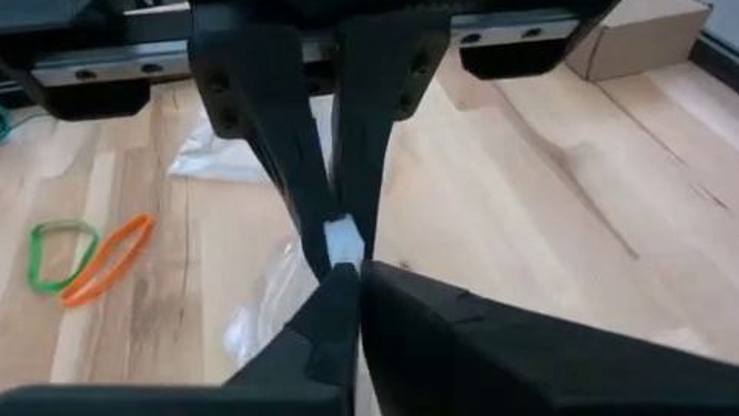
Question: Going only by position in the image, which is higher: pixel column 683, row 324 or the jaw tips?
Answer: the jaw tips

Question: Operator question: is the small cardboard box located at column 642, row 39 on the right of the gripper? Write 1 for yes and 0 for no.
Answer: 1

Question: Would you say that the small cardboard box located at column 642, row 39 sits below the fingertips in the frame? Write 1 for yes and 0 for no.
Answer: 0

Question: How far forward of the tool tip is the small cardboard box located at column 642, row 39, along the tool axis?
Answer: approximately 34.7cm

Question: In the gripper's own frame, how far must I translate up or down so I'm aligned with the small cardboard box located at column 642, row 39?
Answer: up by 3.2cm

